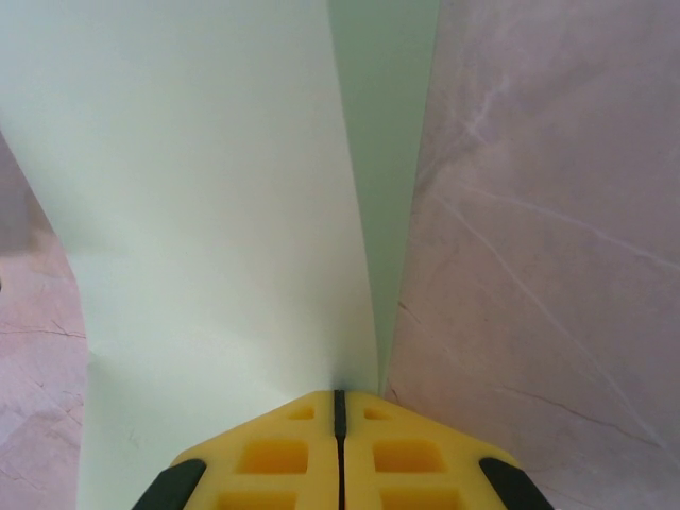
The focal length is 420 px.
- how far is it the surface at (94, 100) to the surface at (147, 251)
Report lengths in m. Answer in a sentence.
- The straight-line distance between the surface at (94, 100) and the surface at (147, 251) is 0.036 meters.
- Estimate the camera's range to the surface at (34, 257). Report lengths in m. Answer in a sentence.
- The surface at (34, 257) lies at roughly 0.130 meters from the camera.
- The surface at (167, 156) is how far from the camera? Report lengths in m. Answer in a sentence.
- The surface at (167, 156) is at a depth of 0.089 meters.
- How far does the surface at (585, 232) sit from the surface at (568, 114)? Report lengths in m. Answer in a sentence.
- The distance separating the surface at (568, 114) and the surface at (585, 232) is roughly 0.017 meters.
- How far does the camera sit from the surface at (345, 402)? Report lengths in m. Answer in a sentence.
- From the look of it, the surface at (345, 402) is 0.083 meters from the camera.
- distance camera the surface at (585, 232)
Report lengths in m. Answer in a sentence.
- The scene depth at the surface at (585, 232) is 0.061 meters.
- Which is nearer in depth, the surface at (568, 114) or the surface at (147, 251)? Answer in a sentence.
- In the depth comparison of the surface at (568, 114) and the surface at (147, 251), the closer one is the surface at (568, 114).
